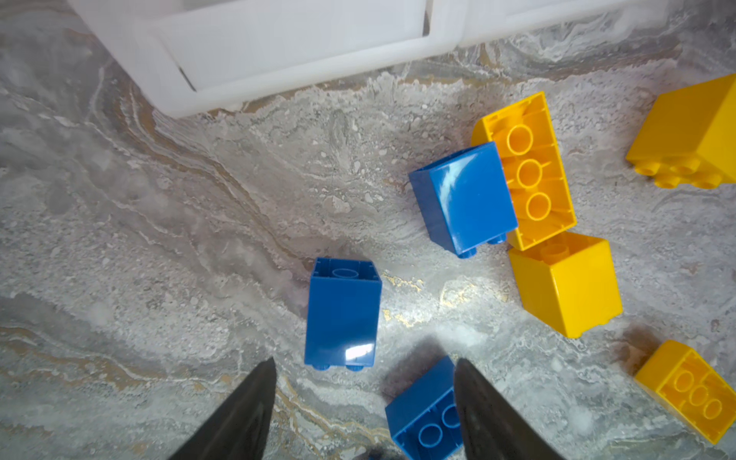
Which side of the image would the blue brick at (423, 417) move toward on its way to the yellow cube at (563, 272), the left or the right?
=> Right
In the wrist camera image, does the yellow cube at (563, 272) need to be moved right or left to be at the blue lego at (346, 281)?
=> Left
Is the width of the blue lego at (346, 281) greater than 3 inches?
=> No
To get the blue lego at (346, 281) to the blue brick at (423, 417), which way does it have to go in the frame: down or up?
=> Down
